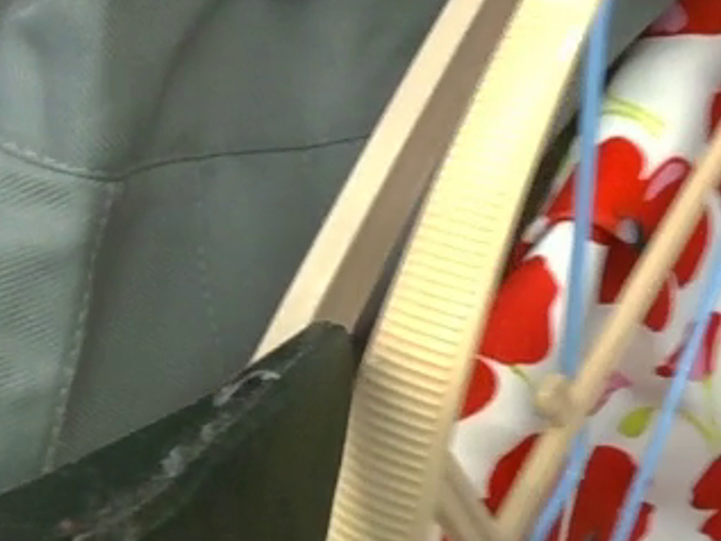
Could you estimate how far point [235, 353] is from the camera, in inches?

It's 8.4 inches away.

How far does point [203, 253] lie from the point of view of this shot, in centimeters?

Approximately 20.6 centimeters.

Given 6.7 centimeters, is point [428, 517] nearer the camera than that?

no

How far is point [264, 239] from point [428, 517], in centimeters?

Around 9.1 centimeters.

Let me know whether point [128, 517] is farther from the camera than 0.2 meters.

no

